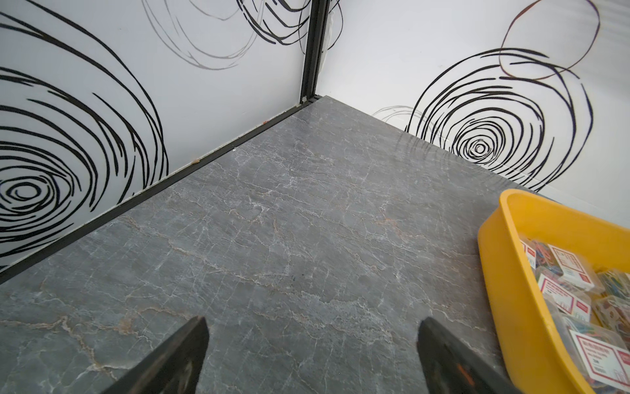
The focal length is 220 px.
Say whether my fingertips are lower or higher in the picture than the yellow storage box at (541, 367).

higher

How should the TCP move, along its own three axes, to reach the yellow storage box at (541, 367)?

right by 0.181 m, down by 0.101 m, forward by 0.036 m

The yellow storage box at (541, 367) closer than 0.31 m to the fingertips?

yes

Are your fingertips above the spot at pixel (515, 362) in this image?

yes

